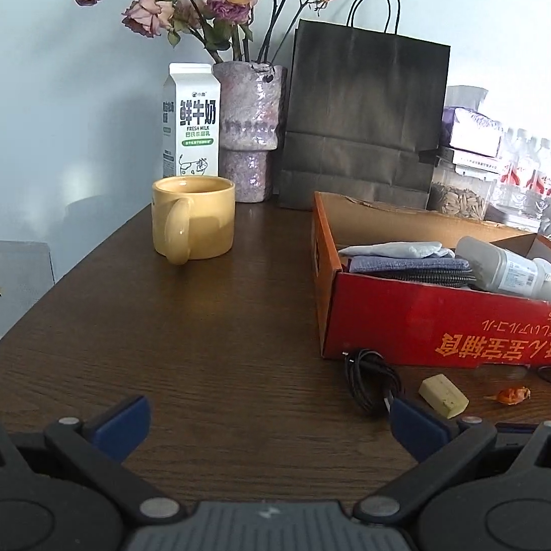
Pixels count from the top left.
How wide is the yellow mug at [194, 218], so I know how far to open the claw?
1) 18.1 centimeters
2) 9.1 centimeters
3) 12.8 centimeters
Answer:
2)
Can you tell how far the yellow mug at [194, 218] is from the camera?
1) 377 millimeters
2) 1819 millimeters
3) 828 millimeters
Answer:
1)
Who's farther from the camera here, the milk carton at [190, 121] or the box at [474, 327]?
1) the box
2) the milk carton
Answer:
2)
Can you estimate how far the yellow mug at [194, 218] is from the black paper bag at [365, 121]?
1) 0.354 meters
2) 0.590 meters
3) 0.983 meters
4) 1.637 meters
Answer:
1)
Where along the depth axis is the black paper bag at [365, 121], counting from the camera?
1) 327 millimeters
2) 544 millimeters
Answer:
2)
